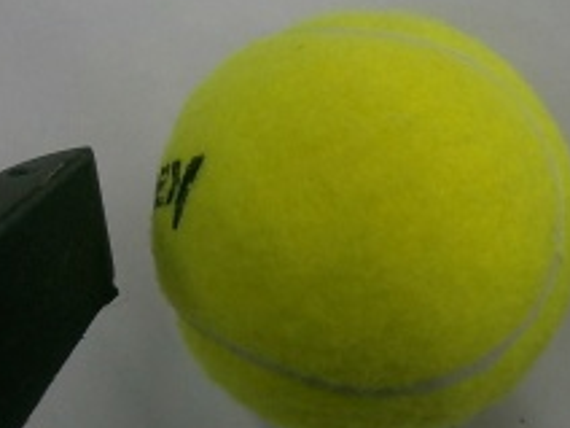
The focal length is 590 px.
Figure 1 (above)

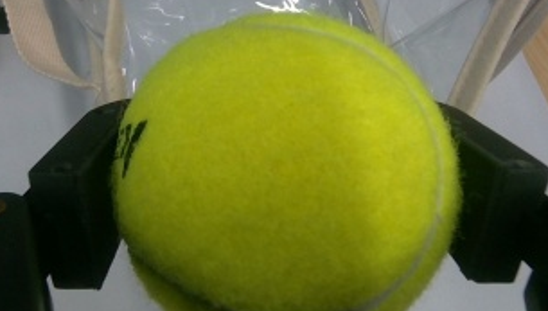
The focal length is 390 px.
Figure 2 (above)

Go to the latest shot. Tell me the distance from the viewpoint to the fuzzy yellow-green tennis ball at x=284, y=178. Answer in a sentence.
Along the camera's viewing axis, the fuzzy yellow-green tennis ball at x=284, y=178 is 6.5 cm out.
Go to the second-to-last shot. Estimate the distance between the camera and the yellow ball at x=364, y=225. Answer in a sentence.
The yellow ball at x=364, y=225 lies at roughly 6.6 cm from the camera.
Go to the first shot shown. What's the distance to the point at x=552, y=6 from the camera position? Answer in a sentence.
The picture puts the point at x=552, y=6 at a depth of 12.4 cm.
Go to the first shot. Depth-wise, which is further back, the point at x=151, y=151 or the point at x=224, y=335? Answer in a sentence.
Comparing the point at x=151, y=151 with the point at x=224, y=335, the object at greater depth is the point at x=151, y=151.
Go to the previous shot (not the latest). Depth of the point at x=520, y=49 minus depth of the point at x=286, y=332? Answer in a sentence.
Relative to the point at x=286, y=332, the point at x=520, y=49 is further back by 5.4 cm.
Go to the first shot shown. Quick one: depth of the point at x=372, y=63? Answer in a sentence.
The distance from the camera to the point at x=372, y=63 is 7.1 cm.
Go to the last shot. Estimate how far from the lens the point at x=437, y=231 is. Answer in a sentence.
In camera coordinates, the point at x=437, y=231 has a depth of 7.3 cm.
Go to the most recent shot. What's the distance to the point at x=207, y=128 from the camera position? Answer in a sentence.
The point at x=207, y=128 is at a depth of 6.8 cm.
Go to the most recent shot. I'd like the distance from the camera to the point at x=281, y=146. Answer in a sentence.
Along the camera's viewing axis, the point at x=281, y=146 is 6.6 cm out.
